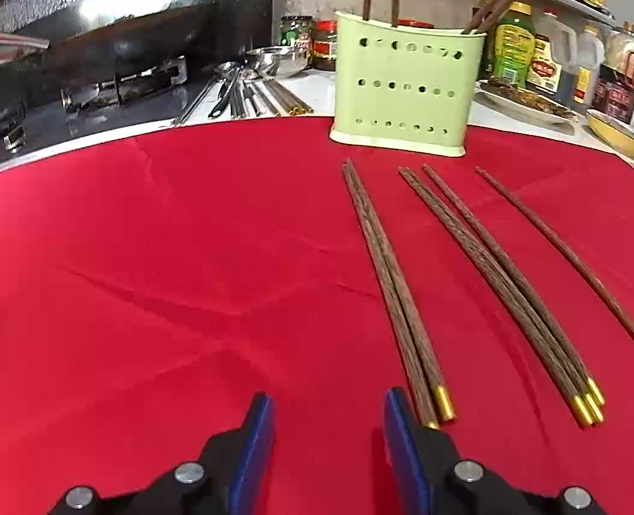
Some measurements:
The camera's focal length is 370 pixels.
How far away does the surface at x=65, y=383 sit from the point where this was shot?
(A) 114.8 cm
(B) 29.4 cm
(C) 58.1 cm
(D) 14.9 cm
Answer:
D
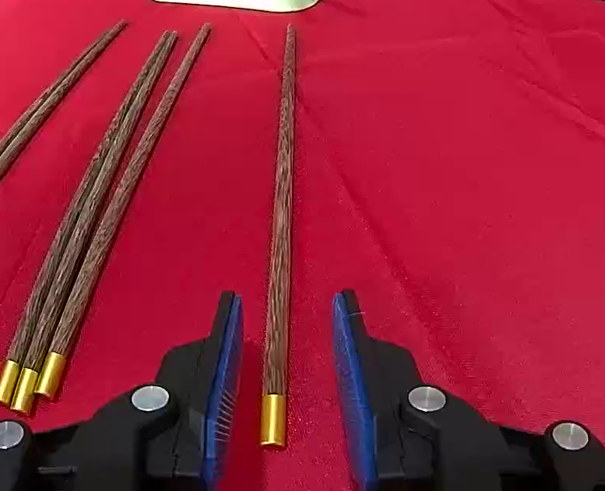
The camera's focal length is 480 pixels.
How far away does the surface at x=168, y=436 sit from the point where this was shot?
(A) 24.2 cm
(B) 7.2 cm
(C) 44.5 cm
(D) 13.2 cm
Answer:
B
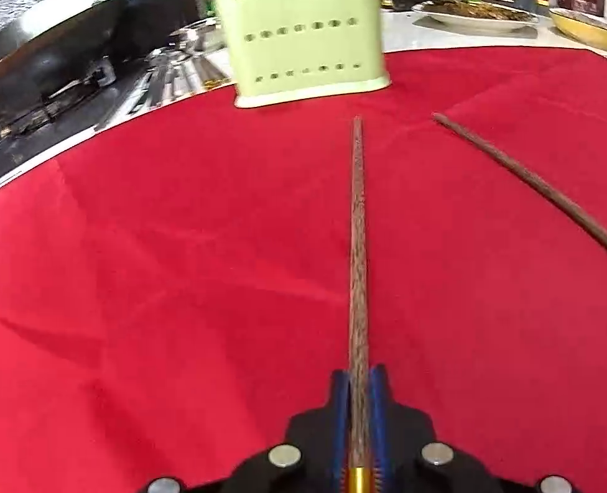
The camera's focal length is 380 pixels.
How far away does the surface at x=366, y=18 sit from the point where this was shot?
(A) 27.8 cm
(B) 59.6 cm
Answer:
A
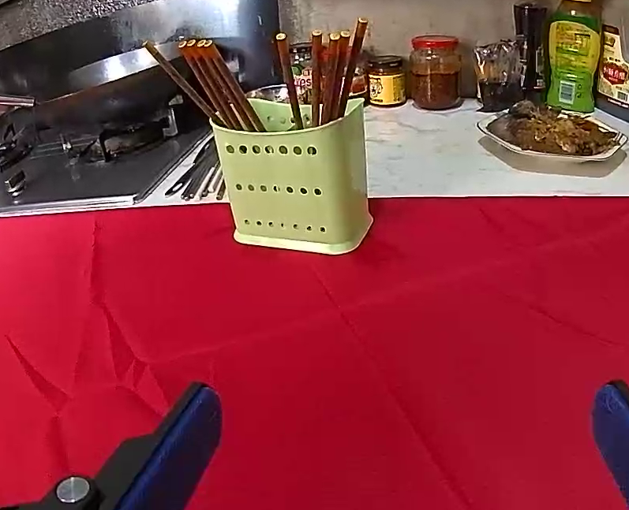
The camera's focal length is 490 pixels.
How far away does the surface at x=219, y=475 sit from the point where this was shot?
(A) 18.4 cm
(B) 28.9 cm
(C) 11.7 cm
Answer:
B
